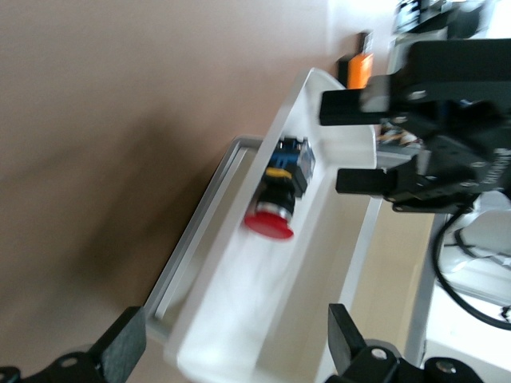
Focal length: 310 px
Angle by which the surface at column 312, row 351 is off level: 57 deg
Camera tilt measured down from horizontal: 29 deg
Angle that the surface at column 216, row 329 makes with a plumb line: 88 deg
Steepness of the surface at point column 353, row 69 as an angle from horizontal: 84 deg
